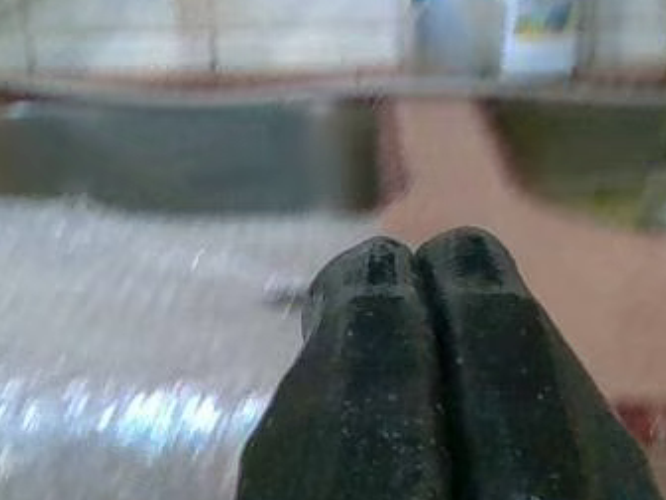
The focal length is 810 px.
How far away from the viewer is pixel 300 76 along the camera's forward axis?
77.7cm

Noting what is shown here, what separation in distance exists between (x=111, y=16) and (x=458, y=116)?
0.382 m

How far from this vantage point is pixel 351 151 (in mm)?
718

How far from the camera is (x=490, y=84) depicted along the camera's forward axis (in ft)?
2.287

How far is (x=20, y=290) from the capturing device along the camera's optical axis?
357mm

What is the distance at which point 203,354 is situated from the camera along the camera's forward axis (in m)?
0.317

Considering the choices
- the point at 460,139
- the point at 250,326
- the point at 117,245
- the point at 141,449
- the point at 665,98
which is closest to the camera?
the point at 141,449

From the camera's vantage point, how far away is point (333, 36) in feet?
2.629

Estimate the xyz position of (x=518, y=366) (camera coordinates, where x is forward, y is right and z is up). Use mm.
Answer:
(67, 15, -10)

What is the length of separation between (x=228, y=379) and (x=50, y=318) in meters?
0.090

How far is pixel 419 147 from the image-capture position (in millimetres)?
584

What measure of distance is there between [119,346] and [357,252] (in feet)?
0.824

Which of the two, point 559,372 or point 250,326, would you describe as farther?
point 250,326

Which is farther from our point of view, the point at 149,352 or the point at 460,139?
the point at 460,139

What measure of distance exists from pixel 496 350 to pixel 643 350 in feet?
0.952

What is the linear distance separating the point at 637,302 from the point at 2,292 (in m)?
0.288

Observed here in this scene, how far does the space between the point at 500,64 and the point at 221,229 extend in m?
0.410

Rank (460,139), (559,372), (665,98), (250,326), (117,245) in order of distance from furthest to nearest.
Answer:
(665,98)
(460,139)
(117,245)
(250,326)
(559,372)

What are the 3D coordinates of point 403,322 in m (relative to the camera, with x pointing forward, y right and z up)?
(0.072, 0.006, -0.006)

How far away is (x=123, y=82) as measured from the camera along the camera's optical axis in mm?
781

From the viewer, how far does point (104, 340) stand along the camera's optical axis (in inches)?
12.77

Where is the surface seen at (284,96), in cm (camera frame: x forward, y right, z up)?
(73.0, -4.6, 14.2)

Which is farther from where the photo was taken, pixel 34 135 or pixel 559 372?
pixel 34 135
